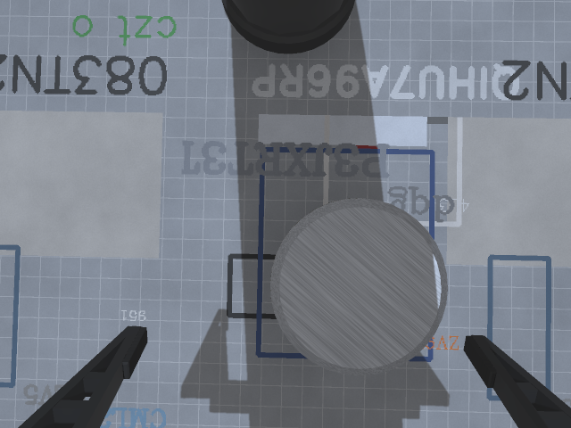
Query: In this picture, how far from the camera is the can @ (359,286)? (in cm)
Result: Approximately 18.7 centimeters.
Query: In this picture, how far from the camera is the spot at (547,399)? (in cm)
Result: Approximately 11.1 centimeters.
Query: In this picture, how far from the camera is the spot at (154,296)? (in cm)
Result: Approximately 29.9 centimeters.
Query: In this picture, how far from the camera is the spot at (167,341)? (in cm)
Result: Approximately 29.8 centimeters.
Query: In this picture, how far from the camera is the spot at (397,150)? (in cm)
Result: Approximately 29.8 centimeters.
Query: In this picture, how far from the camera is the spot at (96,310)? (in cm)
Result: Approximately 29.9 centimeters.
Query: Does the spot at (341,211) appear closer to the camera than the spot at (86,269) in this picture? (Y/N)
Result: Y.
